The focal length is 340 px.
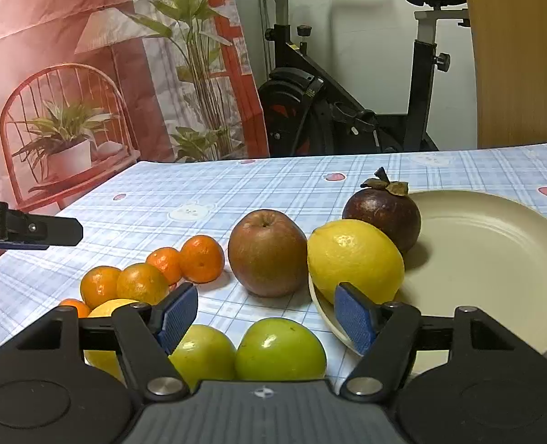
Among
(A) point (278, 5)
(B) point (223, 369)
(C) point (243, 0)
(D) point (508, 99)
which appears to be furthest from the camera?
(C) point (243, 0)

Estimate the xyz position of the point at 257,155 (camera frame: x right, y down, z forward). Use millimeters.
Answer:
(-61, -255, 1292)

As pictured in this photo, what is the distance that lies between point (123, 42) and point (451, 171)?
959 mm

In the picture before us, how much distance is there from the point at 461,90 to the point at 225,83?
84.5 cm

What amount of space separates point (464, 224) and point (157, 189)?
1.444 ft

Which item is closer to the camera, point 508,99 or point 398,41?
point 508,99

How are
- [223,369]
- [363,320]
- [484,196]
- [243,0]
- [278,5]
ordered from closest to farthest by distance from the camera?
[363,320]
[223,369]
[484,196]
[278,5]
[243,0]

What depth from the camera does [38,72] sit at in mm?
718

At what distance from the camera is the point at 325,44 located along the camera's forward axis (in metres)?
1.318

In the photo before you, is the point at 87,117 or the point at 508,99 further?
the point at 87,117

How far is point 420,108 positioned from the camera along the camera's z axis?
2.939ft

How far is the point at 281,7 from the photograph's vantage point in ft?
3.493

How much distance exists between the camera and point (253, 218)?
249 millimetres

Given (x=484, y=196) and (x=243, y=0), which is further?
(x=243, y=0)

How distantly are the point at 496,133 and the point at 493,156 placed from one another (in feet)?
0.498

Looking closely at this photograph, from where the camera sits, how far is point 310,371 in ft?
0.512

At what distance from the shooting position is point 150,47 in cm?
91.7

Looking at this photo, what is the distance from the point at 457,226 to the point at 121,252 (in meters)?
0.346

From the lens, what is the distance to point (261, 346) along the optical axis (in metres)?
0.162

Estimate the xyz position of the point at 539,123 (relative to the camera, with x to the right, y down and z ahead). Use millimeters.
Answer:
(439, -154, 413)

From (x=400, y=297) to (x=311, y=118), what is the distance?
1081 millimetres

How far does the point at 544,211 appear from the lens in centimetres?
25.4

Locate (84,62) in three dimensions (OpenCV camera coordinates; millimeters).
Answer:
(-548, -459, 801)
